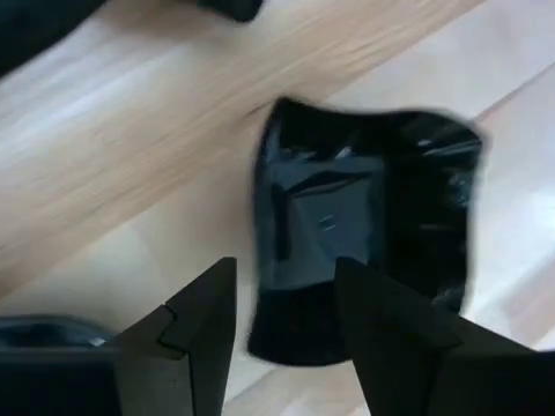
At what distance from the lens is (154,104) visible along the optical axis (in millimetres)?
136

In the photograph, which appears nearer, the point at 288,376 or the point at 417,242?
the point at 417,242

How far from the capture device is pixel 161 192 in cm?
14.1

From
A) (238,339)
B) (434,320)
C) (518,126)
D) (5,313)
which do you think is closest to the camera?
(434,320)

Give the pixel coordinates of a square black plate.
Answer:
(368,225)

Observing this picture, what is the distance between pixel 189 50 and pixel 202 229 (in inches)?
2.67

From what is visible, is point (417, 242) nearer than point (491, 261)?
Yes

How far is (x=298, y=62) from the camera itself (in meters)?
0.15

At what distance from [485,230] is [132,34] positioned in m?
0.18

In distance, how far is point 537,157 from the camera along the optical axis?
0.640 feet

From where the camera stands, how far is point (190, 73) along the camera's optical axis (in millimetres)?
138

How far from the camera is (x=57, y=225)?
0.428 feet

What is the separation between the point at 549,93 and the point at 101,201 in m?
0.21

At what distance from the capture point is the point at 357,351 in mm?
90

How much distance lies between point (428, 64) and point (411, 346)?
13.9 cm

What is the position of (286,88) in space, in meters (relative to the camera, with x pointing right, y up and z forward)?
(0.003, 0.047, 0.148)

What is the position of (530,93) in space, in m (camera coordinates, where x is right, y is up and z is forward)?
(0.122, 0.056, 0.188)

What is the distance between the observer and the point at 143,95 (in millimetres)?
135
